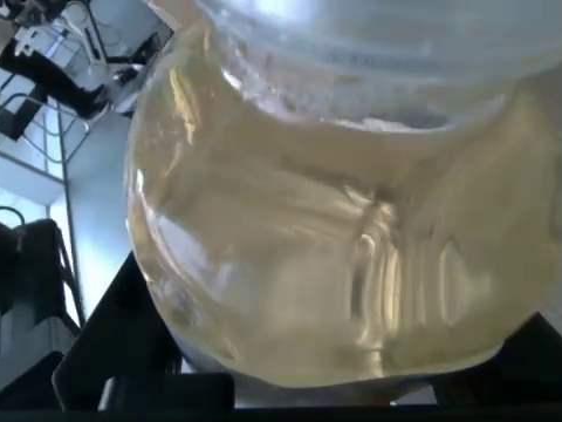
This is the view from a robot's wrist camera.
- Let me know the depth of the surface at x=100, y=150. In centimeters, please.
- About 285.3 cm
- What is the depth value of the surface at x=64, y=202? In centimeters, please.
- About 278.4 cm
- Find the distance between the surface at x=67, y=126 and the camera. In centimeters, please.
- About 350.1 cm
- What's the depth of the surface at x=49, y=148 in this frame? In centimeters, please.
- About 331.5 cm
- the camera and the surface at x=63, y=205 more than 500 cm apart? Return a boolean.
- False
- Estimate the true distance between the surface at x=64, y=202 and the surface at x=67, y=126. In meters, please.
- About 1.107 m
